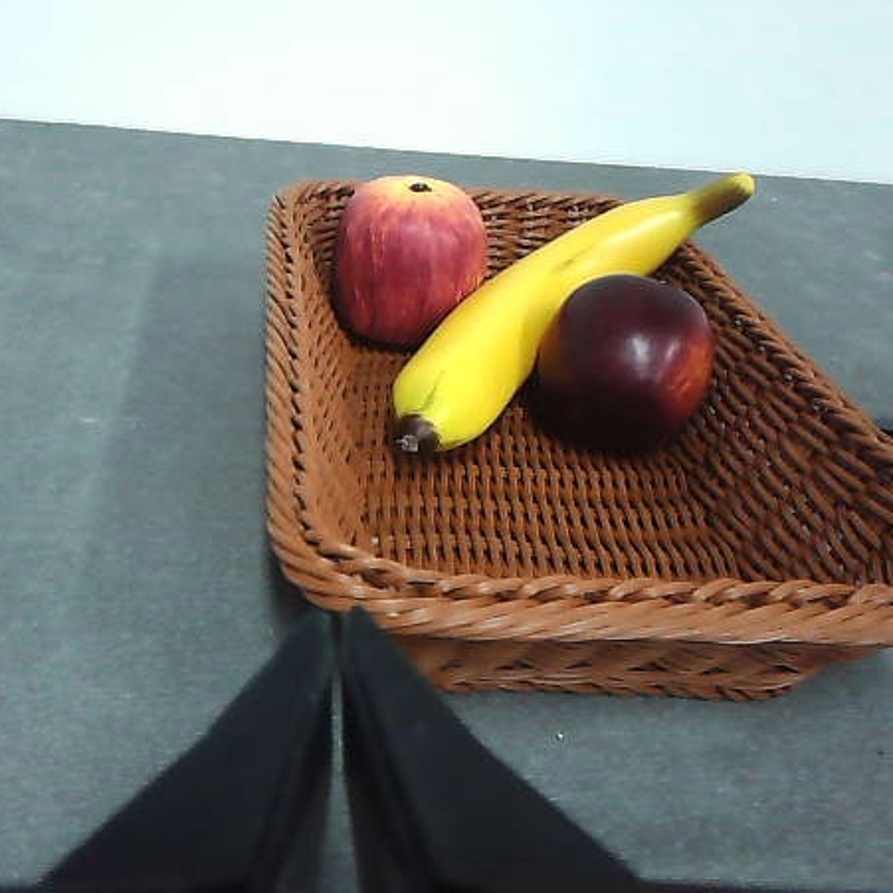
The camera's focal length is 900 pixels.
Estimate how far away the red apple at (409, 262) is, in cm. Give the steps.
Physical size ≈ 6.7 cm
Edge pixels: (333, 262), (486, 262)
Apparent size = 486 − 333 = 153 px
Distance = focal length × physical size ÷ apparent size = 900 × 6.7 ÷ 153 = 39.4 cm
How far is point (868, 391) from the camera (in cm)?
44.6
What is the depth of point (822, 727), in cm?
26.7
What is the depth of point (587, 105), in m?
0.70
